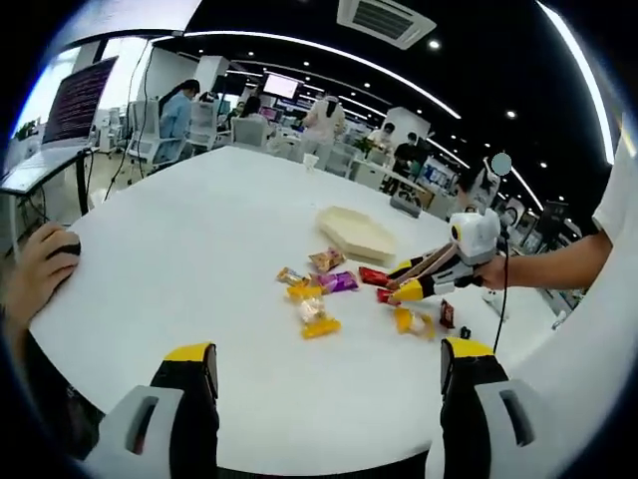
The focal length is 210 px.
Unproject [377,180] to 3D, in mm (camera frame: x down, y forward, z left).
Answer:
(-919, 2812, -739)

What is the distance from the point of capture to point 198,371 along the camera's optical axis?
0.067 m

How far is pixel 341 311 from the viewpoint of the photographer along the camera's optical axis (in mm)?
289

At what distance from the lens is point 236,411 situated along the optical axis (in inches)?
5.14

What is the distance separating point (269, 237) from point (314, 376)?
0.868 feet

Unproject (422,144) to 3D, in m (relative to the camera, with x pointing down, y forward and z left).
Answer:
(-1.901, 3.339, -1.830)

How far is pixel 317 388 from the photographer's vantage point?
0.590ft

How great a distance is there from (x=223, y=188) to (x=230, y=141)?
1947 millimetres

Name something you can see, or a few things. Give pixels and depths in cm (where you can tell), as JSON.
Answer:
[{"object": "container", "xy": [356, 233], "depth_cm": 53.0}, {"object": "mouse", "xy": [69, 249]}, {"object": "small red packet", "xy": [388, 295], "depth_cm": 33.8}]

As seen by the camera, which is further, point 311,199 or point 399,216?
point 399,216

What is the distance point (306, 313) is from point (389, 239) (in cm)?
35.6

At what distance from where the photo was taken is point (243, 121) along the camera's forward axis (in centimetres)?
179.8

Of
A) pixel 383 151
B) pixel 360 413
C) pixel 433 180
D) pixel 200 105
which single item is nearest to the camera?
pixel 360 413

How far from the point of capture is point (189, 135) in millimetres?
1798

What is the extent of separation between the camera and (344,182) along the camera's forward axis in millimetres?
1053

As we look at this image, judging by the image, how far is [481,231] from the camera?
23.6cm

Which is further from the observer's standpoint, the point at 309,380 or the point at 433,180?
the point at 433,180

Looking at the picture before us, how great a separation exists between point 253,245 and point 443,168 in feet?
19.952
